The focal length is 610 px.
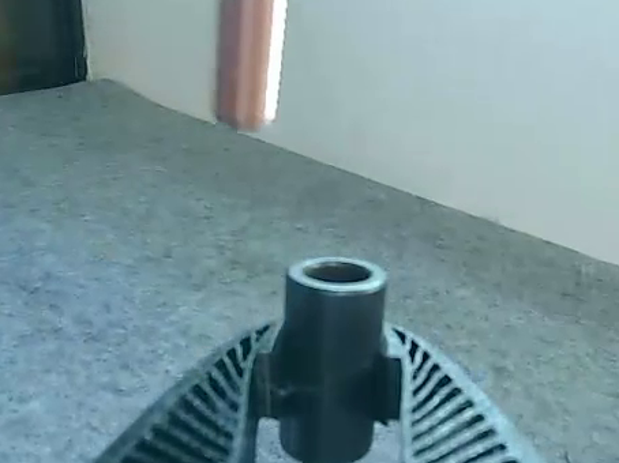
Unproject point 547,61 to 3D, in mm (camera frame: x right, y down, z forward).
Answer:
(174, -124, 436)

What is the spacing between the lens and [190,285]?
0.396 metres

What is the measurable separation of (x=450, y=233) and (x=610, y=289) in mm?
123

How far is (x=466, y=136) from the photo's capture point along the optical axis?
49.5cm

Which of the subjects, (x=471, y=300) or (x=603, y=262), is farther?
(x=603, y=262)

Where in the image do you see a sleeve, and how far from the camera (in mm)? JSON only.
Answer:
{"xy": [334, 308], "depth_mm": 110}

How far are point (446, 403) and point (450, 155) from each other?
17.01 inches

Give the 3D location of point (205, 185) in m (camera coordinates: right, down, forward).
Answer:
(-0.088, -0.039, 0.528)

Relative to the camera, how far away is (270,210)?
1.621ft

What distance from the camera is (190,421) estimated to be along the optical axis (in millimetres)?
95

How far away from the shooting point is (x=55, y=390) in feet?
1.020

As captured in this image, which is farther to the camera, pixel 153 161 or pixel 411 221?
pixel 153 161

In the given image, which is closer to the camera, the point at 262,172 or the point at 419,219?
the point at 419,219

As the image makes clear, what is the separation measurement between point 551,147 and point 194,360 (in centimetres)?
30.4

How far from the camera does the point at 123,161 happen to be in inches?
22.11

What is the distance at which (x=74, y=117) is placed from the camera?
651 millimetres

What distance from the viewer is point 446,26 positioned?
0.475 m

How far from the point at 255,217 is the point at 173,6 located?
0.973 feet
